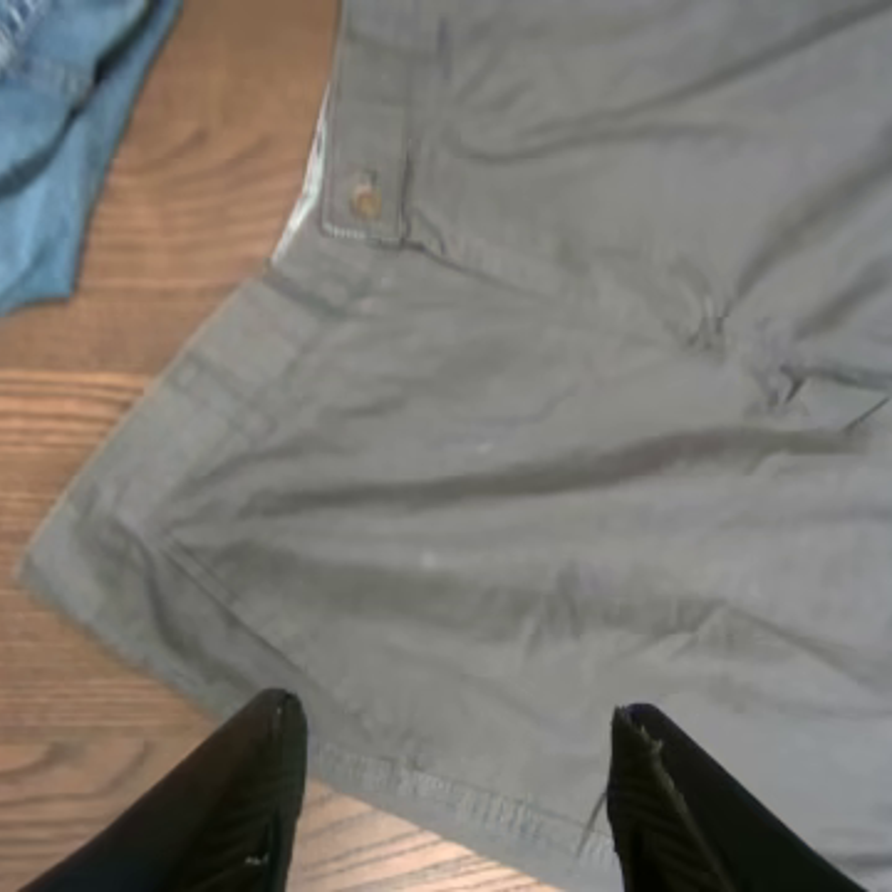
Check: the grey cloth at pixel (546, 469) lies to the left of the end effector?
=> no
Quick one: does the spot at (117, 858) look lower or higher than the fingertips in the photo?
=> lower
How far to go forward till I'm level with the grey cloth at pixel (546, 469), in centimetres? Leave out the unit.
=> 27.9
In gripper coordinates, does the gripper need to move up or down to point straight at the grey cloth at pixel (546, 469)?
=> down
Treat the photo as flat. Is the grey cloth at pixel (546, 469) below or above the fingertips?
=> above
